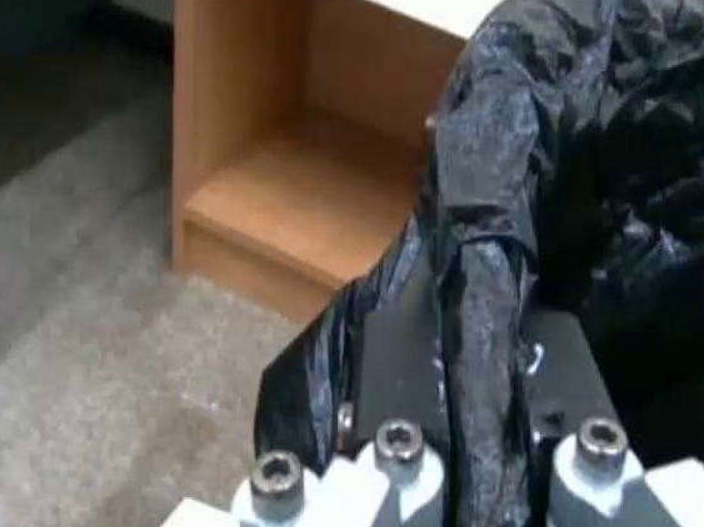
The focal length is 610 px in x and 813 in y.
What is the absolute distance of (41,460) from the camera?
506 mm

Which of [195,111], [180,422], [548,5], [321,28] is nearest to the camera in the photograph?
[548,5]

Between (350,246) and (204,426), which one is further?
(350,246)

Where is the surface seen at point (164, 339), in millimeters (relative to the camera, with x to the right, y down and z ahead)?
(-183, 57, 618)

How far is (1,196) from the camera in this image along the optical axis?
2.388ft

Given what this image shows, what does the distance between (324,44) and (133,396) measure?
46.8cm

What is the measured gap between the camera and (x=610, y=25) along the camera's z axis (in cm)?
14.5

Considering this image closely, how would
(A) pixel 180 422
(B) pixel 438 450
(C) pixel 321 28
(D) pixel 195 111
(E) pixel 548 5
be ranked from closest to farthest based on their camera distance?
(B) pixel 438 450
(E) pixel 548 5
(A) pixel 180 422
(D) pixel 195 111
(C) pixel 321 28

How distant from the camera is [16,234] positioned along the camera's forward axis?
0.69 metres

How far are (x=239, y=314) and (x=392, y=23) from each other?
0.37 metres

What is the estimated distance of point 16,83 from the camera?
912mm

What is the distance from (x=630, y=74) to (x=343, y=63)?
746 mm

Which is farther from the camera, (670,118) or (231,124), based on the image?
(231,124)

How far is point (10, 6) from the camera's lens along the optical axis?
0.53 metres

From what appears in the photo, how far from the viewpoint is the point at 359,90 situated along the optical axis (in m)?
0.87

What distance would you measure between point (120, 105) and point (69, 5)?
0.34m

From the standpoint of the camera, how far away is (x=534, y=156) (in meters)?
0.12

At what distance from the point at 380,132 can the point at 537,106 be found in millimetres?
749

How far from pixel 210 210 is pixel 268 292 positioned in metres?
0.09

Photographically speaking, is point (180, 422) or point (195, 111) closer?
point (180, 422)

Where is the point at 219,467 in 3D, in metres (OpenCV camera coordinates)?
(-0.111, 0.131, 0.525)

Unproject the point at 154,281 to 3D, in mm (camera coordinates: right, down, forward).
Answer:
(-209, 15, 673)

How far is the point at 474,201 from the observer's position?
0.364 feet
